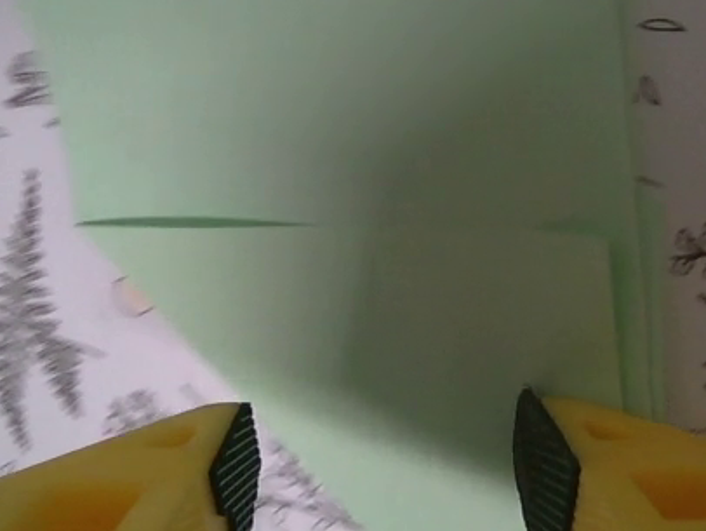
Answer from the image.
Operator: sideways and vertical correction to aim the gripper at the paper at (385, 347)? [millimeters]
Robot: Left by 0 millimeters; up by 2 millimeters
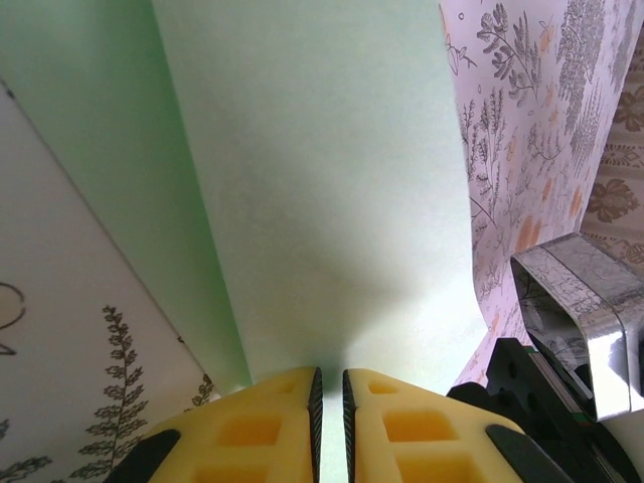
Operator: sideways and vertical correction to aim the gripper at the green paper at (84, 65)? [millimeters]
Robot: Left by 36 millimeters; up by 70 millimeters
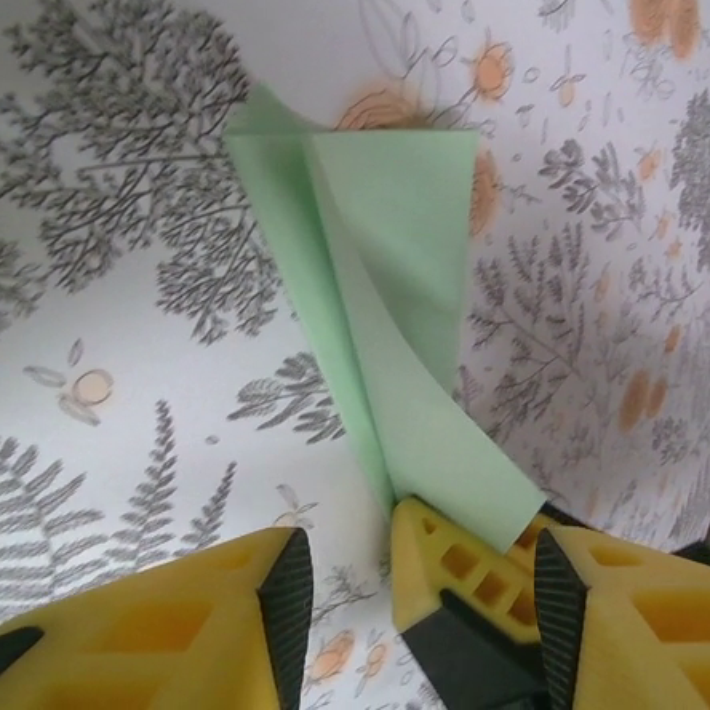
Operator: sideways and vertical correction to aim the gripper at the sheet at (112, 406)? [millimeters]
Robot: Left by 65 millimeters; up by 0 millimeters
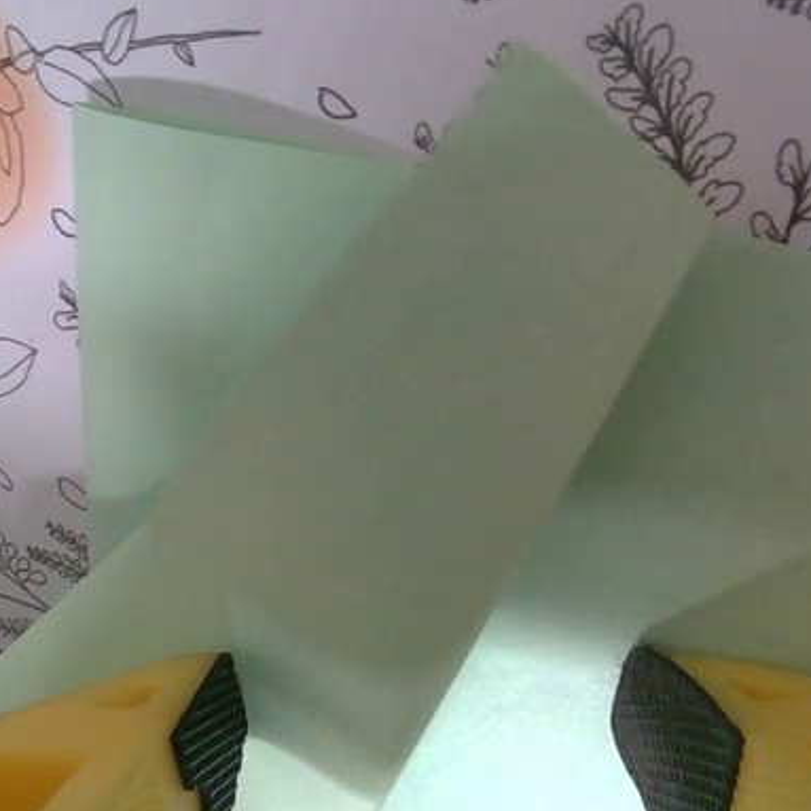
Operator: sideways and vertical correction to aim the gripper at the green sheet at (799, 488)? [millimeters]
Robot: Right by 33 millimeters; up by 29 millimeters
